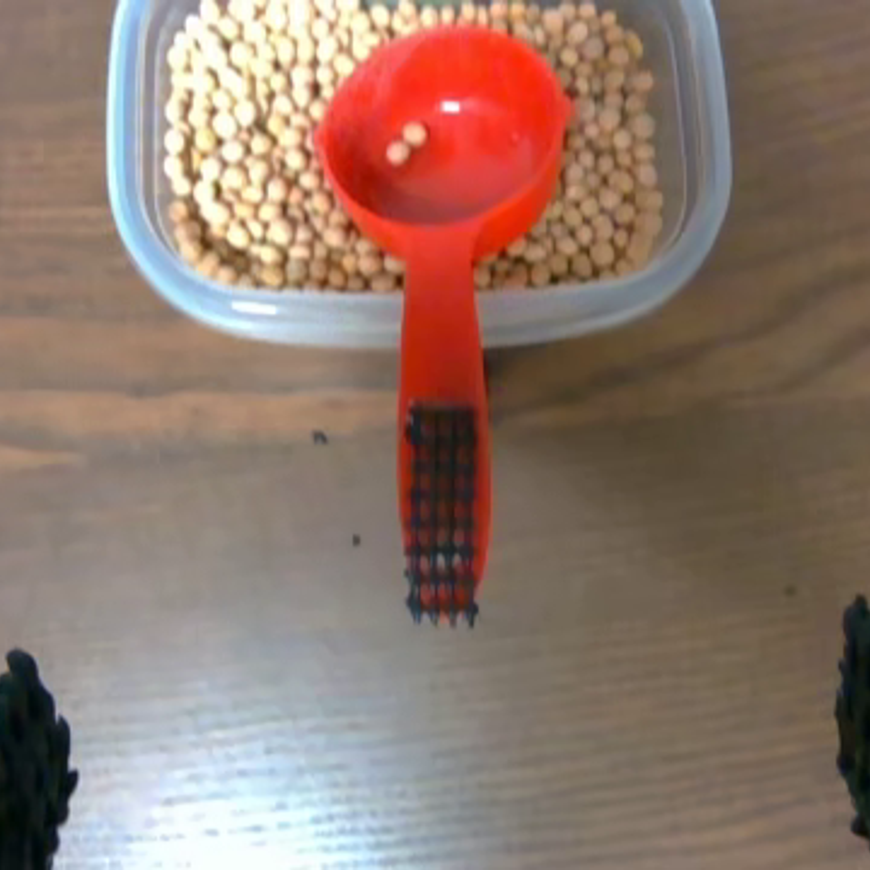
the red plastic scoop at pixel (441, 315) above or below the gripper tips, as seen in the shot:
above
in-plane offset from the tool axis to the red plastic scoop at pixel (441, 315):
right by 0.4 centimeters and up by 1.9 centimeters
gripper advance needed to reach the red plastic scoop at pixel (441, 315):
10.9 centimeters
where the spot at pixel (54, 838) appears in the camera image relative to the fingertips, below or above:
below
